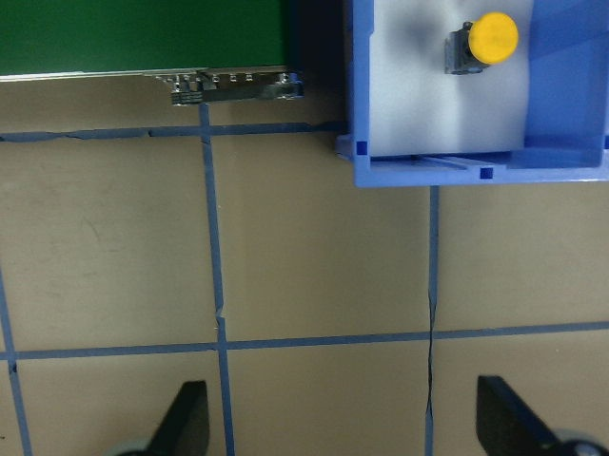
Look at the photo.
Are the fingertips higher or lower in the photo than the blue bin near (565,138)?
lower

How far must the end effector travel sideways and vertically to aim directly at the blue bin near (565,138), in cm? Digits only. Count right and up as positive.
(21.0, 11.0)

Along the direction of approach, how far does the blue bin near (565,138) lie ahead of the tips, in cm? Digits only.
23.3

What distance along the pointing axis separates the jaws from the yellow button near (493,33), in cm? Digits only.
20.6

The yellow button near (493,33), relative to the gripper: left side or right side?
right

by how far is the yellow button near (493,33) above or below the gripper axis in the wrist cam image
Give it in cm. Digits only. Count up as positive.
18.8

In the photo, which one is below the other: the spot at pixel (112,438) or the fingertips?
the spot at pixel (112,438)

